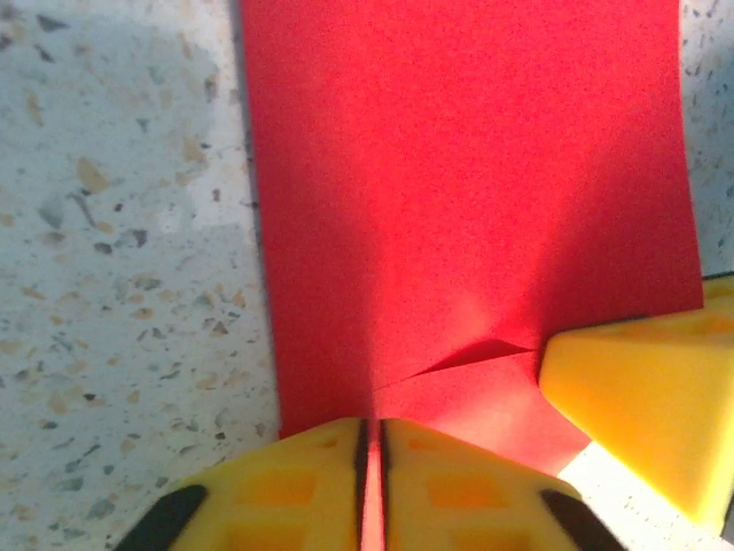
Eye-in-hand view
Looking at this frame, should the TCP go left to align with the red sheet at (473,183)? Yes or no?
No
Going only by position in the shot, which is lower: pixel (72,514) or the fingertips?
Pixel (72,514)
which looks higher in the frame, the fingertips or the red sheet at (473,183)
The red sheet at (473,183)
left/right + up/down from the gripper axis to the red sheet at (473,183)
Right 1.9 cm, up 4.9 cm
